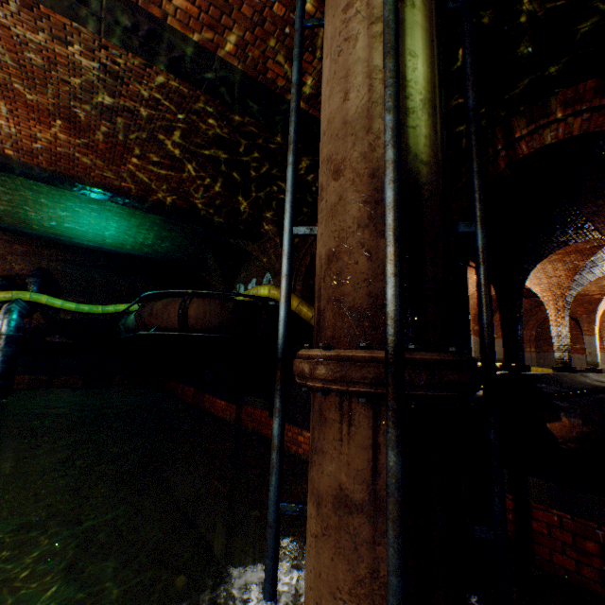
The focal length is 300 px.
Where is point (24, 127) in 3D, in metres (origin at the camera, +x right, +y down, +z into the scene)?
(-5.43, -3.42, 5.90)

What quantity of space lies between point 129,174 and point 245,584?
31.0 ft

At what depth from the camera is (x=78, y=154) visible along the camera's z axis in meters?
6.59

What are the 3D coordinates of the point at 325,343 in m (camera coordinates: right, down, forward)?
(0.15, 0.27, 1.97)

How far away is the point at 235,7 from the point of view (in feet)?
11.9

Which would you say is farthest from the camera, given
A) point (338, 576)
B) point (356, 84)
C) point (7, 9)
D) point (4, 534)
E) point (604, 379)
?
point (604, 379)

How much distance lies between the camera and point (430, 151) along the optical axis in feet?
6.95

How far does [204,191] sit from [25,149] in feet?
11.9

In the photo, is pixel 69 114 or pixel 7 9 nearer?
pixel 7 9

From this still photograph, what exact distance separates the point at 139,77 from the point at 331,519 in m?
6.13

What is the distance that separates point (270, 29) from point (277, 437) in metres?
4.78

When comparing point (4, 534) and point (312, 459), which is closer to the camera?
point (312, 459)

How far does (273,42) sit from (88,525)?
44.5 ft

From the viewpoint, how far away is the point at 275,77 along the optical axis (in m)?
4.41

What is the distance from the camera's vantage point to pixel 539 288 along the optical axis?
1276 cm

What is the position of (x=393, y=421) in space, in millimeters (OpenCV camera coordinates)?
(445, 578, 1475)

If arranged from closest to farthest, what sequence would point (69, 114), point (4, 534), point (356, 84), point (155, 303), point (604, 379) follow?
point (356, 84)
point (69, 114)
point (155, 303)
point (4, 534)
point (604, 379)

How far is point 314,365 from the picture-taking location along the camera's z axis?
1886mm

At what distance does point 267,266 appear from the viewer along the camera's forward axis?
426 inches

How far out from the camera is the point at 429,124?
215 cm

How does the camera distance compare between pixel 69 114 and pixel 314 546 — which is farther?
pixel 69 114

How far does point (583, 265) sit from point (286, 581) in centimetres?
1384

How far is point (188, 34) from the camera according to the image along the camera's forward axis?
3.83 meters
